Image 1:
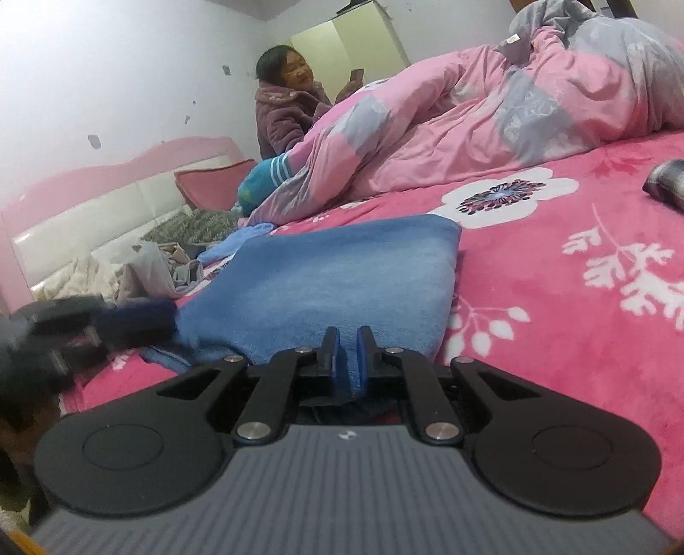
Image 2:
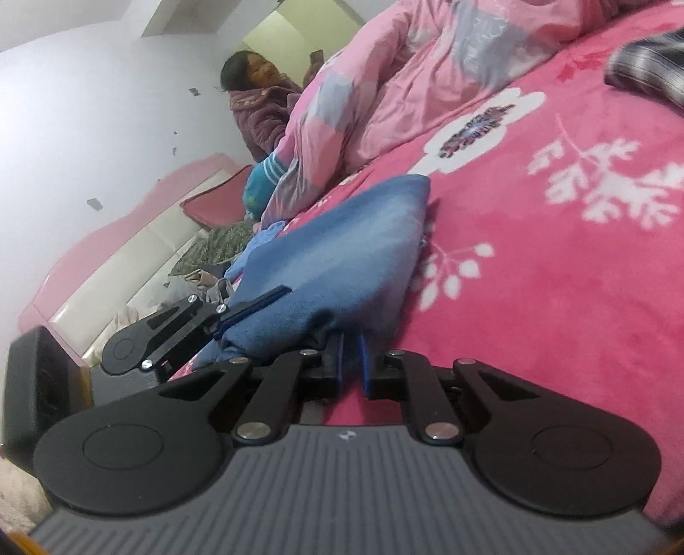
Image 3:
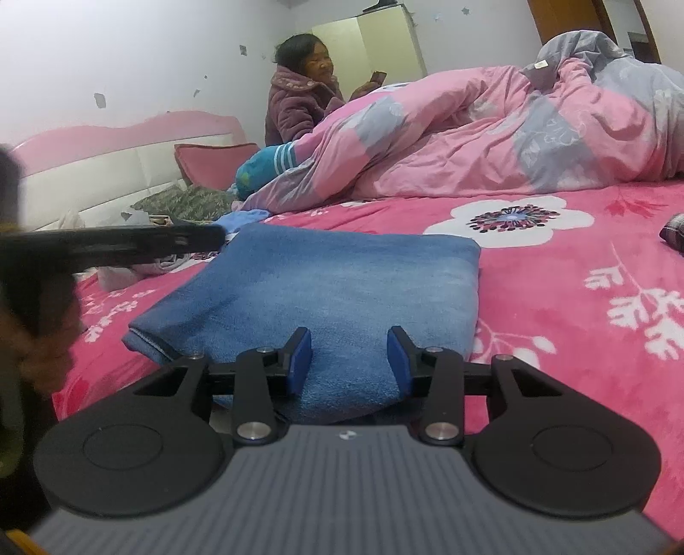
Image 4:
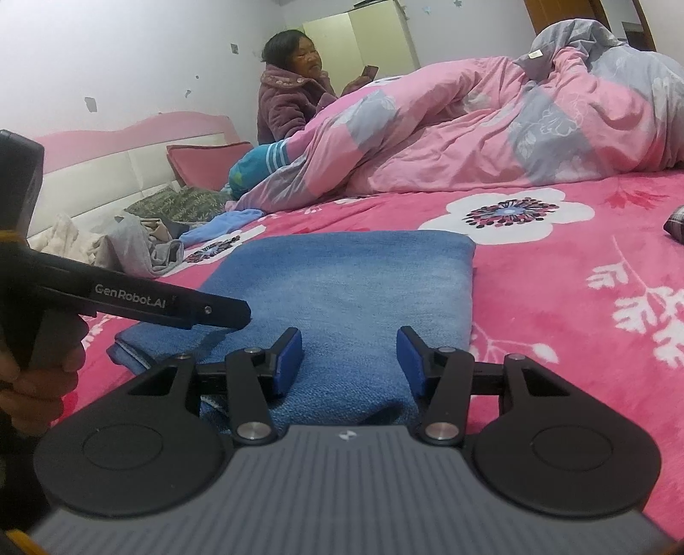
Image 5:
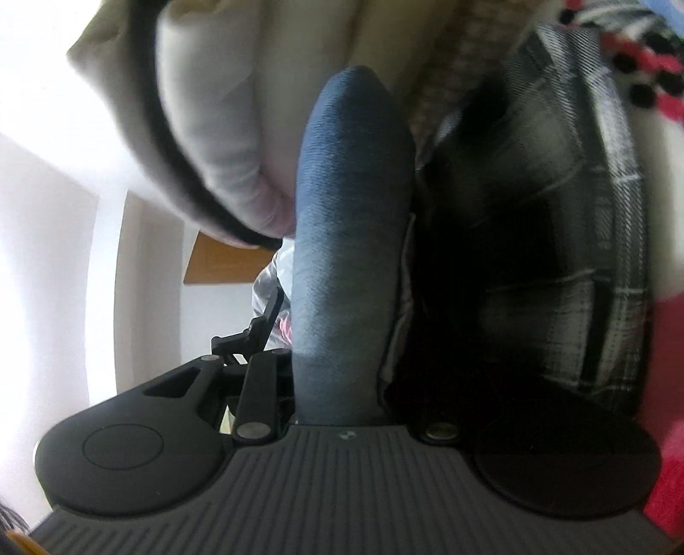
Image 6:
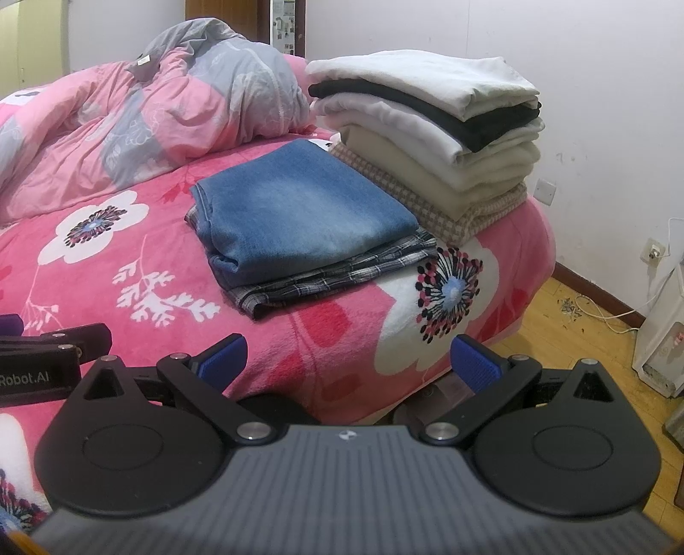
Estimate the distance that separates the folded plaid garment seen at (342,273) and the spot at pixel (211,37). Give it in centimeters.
92.0 cm.
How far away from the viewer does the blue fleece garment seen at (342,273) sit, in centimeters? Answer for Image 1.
22.1 cm.
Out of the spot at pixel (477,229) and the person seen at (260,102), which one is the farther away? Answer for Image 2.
The person seen at (260,102).
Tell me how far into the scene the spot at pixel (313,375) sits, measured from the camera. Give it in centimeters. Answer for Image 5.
7.1 cm.
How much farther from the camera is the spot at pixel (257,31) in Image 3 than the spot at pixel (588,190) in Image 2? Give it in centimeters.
178.1 cm.
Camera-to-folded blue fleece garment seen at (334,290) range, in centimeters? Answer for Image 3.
19.4 cm.
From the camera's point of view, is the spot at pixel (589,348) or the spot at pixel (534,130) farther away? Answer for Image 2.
The spot at pixel (534,130).
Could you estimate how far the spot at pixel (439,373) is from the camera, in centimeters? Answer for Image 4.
8.8 cm.
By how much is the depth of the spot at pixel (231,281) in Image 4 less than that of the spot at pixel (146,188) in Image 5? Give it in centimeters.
187.7 cm.
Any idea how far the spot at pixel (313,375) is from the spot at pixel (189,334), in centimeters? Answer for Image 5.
305.7 cm.
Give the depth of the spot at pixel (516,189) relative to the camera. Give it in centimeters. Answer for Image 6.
47.8 cm.
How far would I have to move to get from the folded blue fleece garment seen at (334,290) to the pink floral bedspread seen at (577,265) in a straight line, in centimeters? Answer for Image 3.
21.2 cm.
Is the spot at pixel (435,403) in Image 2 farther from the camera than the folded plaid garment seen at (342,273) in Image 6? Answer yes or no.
No.
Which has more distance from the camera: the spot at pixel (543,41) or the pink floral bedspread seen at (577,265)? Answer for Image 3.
The spot at pixel (543,41).
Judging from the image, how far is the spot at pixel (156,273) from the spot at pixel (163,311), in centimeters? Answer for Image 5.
39.3 cm.
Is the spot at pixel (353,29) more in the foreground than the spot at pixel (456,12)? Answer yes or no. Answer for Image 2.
No.
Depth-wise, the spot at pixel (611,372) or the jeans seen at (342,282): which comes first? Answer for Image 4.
The spot at pixel (611,372).
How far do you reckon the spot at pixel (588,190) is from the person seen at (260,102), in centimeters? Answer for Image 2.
115.8 cm.
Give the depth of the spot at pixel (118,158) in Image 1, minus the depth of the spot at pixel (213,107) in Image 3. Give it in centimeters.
-44.8 cm.
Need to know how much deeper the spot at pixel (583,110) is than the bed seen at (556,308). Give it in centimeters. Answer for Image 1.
25.7 cm.
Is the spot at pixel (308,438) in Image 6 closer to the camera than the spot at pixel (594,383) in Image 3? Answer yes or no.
Yes.
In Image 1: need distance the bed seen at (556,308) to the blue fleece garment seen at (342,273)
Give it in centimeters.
14.2 cm.
